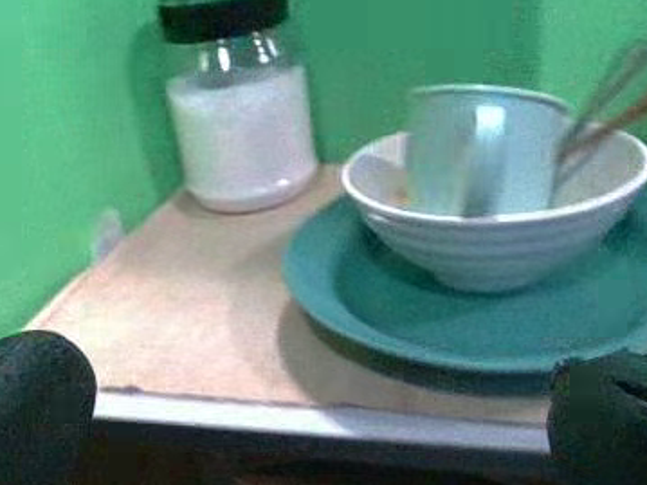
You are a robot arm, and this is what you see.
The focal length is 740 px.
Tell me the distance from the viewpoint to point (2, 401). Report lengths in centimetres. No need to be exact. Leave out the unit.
7
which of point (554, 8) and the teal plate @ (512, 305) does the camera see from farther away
point (554, 8)
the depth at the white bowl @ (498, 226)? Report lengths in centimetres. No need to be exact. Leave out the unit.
33
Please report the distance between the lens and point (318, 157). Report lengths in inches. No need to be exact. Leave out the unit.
24
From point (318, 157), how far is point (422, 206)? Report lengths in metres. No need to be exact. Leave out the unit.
0.26
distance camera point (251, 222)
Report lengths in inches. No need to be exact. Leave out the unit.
20
